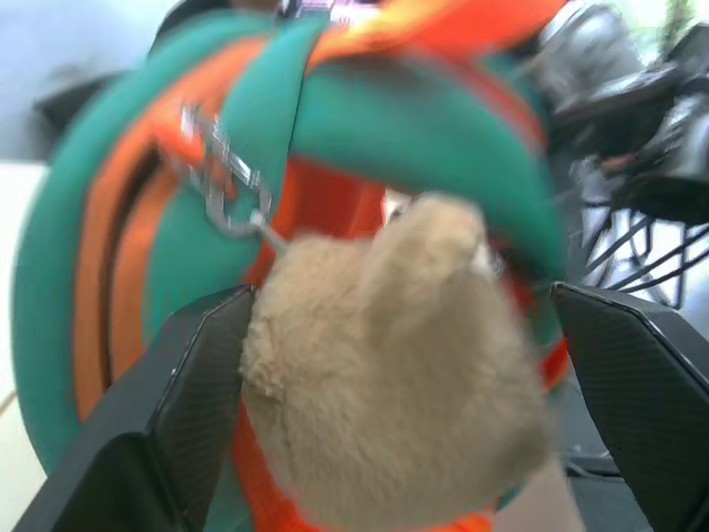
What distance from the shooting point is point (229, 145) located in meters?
0.100

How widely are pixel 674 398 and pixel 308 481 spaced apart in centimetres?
6.5

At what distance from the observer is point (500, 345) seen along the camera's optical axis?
0.273ft

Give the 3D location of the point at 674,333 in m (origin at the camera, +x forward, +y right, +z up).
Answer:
(0.068, 0.051, -0.010)

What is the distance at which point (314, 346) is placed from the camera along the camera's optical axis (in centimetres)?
8.4

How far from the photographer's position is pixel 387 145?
10.4 cm

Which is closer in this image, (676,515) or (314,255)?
(676,515)

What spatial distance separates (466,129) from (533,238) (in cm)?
3.4

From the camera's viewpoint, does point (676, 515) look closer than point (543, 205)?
Yes

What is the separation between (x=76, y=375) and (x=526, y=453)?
9.6 centimetres

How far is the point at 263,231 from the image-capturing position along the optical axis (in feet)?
0.314

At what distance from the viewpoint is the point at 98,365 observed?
0.313 ft

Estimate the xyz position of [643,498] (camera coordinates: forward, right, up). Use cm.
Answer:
(7.0, 4.7, -3.7)

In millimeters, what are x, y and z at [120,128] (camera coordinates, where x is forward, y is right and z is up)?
(102, -55, 33)

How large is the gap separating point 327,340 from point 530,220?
0.209ft

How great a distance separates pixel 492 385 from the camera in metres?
0.082

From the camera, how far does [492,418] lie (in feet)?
0.268

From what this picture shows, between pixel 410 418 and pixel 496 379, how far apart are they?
0.018 m

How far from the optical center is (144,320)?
0.312 ft

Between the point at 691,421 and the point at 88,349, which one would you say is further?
the point at 88,349
